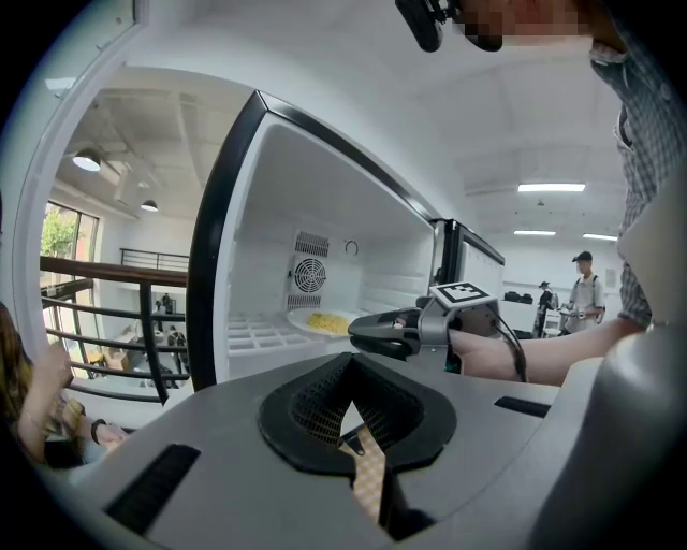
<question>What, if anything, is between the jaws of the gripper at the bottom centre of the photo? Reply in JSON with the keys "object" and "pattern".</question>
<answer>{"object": "flat strip-like item", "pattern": "tan and white checks"}</answer>
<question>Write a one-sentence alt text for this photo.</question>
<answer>A fisheye view of an arm with a gripper device reaching into an open white compartment, with a railing and people in the room around it.</answer>
<question>Compute the depth of the plate at (x=323, y=321) in camera coordinates. (in centimeters)</question>
<answer>approx. 27.5 cm</answer>
<question>How far is the point at (x=365, y=266) from where the picture was taken in centimeters?</question>
<answer>approx. 48.4 cm</answer>
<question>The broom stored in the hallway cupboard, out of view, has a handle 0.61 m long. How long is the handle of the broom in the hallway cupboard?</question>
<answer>0.61 m</answer>
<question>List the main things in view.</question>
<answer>open fridge, plate of yellow food, grippers, railing, window, lamps, people</answer>
